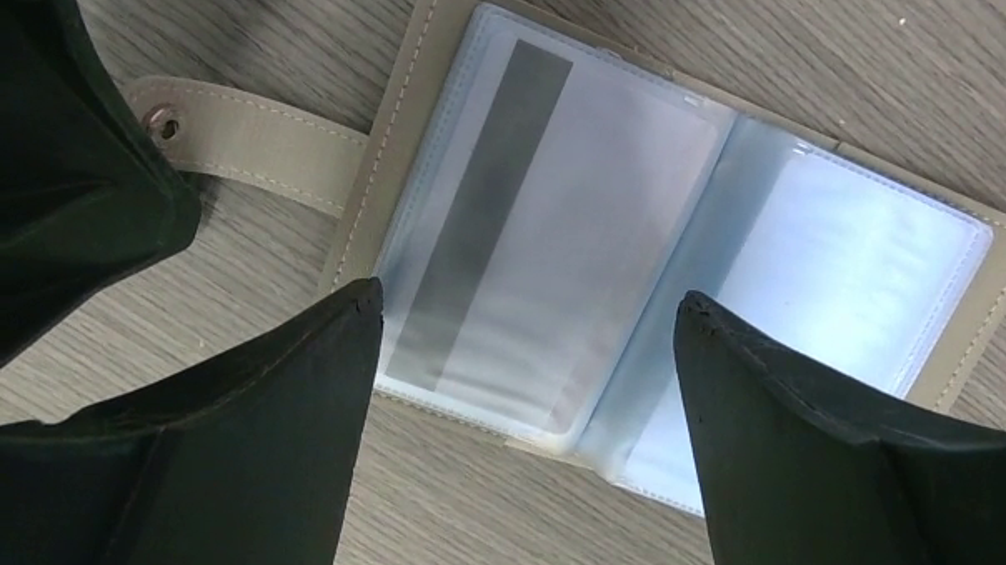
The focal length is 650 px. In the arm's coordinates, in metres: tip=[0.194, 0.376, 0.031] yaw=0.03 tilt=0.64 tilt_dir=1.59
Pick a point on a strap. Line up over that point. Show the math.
Strap: pixel (212, 129)
Going straight down, the gripper lands at: (523, 292)
Offset right in the image ≈ -0.073 m
Offset up in the image ≈ 0.037 m
Image right, in the arm's axes = (cos(yaw), sin(yaw)) = (cos(0.03), sin(0.03)) = (1.000, 0.030)
Image up, in the arm's axes = (-sin(yaw), cos(yaw)) = (-0.030, 1.000)
Move = offset right × image right + offset up × image up = -0.073 × (1.000, 0.030) + 0.037 × (-0.030, 1.000) = (-0.074, 0.035) m
New position = tip + move = (0.194, 0.376) + (-0.074, 0.035) = (0.120, 0.411) m
Distance to move = √((-0.074)² + 0.035²) = 0.082 m
Lined up before the move (within 0.02 m)? 0.082 ≥ 0.02, so no
